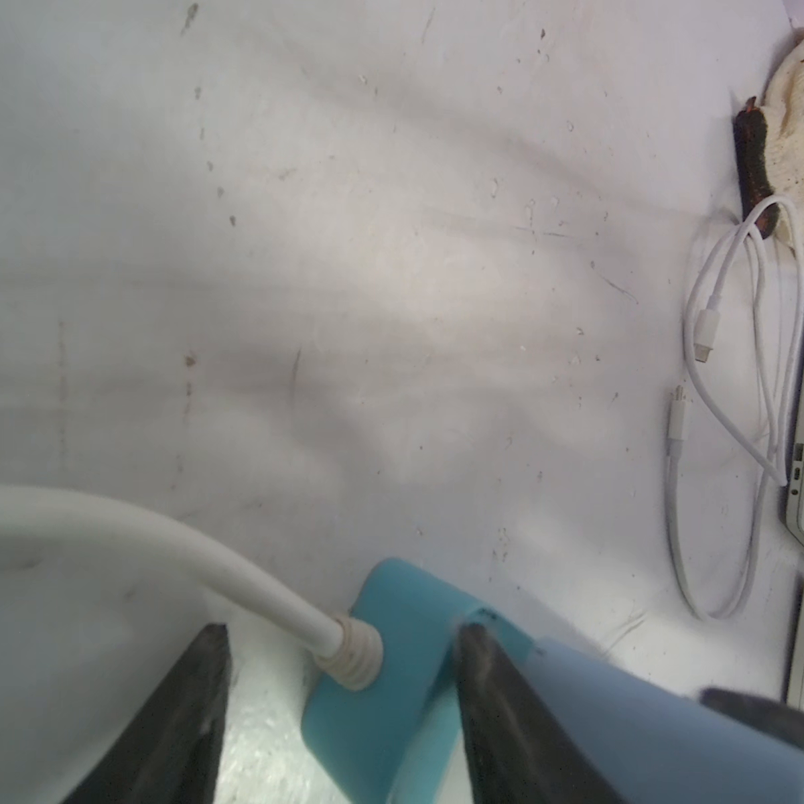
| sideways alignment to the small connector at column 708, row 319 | right 183 mm |
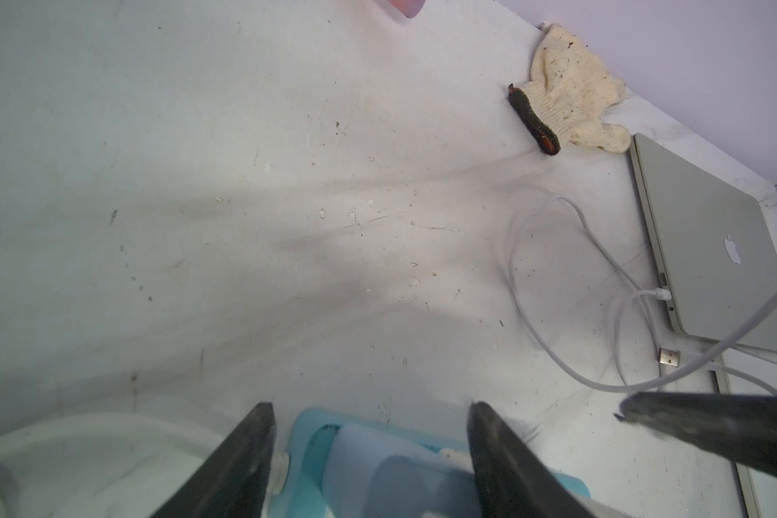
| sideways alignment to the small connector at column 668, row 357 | right 270 mm |
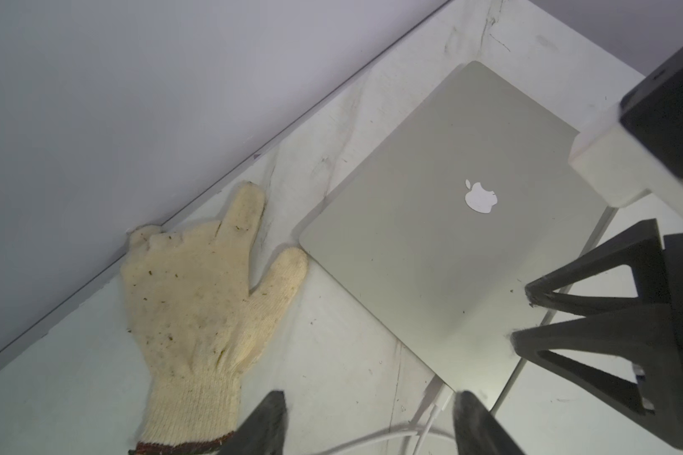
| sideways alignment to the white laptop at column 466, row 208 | right 93 mm |
